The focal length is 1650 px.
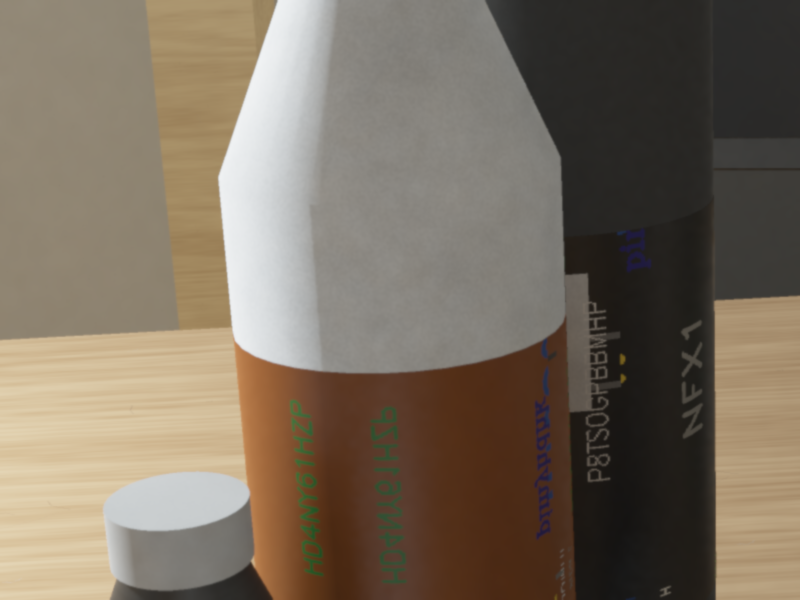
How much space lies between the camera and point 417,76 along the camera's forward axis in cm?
33.7

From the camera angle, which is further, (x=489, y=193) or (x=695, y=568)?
(x=695, y=568)

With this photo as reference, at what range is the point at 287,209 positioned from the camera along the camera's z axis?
340 mm

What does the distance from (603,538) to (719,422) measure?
0.925 ft

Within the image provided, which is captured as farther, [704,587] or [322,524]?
[704,587]

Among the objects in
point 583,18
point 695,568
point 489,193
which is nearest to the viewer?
point 489,193

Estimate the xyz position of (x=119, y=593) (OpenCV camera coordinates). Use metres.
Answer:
(-0.057, 0.060, 0.339)

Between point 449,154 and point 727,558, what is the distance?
29.9cm

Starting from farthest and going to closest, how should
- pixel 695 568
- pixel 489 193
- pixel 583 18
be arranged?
1. pixel 695 568
2. pixel 583 18
3. pixel 489 193

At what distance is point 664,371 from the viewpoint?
440mm

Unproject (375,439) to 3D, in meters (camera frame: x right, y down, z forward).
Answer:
(-0.005, 0.029, 0.348)

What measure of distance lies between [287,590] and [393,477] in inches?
1.67

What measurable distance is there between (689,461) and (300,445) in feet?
0.464

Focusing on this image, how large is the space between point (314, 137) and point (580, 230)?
106 millimetres

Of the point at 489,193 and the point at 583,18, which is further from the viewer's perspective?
the point at 583,18

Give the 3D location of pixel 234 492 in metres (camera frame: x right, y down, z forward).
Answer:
(-0.034, 0.040, 0.343)

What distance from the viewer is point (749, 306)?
87.2 centimetres

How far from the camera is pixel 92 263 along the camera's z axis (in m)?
3.071

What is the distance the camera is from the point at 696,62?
1.403 ft

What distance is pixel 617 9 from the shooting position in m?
0.407

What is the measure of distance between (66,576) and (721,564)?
0.237 meters

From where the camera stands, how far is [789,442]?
688mm

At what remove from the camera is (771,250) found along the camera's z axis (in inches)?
64.87
